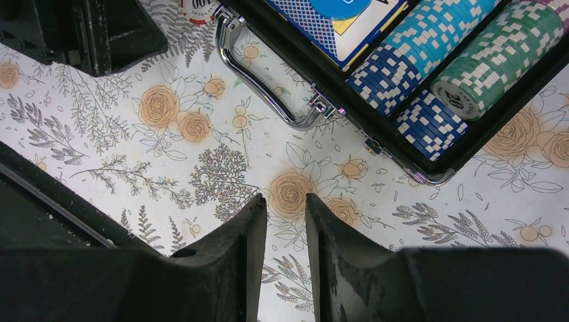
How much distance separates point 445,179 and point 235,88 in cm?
18.1

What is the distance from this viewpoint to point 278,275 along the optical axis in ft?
0.800

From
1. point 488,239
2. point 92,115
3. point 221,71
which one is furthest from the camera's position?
point 92,115

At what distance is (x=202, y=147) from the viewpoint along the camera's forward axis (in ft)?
0.846

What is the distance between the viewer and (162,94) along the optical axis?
26.6cm

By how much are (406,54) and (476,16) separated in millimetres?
51

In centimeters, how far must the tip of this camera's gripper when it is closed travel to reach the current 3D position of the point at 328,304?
8.0

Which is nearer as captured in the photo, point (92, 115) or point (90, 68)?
point (90, 68)

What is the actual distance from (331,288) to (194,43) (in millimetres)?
257

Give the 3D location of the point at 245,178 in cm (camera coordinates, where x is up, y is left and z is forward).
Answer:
(-1.2, 3.6, 25.1)

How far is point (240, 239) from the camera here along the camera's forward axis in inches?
3.40

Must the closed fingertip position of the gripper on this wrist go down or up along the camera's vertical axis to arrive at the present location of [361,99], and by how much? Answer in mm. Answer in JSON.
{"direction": "up", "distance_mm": 62}

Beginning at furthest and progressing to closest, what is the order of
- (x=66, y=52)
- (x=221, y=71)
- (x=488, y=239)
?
1. (x=221, y=71)
2. (x=488, y=239)
3. (x=66, y=52)

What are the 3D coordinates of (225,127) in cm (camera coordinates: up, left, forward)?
(3.3, 5.4, 25.5)

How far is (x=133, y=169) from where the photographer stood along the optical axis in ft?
0.883

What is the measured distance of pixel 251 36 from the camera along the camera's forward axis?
253 mm

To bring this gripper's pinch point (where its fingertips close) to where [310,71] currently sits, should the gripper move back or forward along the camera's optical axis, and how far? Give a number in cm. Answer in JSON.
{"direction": "forward", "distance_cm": 6.1}

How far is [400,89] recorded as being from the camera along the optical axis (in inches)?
7.45

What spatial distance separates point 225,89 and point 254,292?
19.4 cm

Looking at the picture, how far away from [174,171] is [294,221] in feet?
0.385

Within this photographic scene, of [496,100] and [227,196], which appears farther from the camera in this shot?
[227,196]

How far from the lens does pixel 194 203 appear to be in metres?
0.258

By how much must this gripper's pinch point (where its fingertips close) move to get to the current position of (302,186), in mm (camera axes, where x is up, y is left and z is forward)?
(0, -13, 93)

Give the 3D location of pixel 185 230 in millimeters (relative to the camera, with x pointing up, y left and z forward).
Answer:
(-59, 91, 259)

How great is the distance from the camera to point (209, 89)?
0.848ft

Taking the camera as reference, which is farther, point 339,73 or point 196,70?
point 196,70

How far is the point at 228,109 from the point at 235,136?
0.081 ft
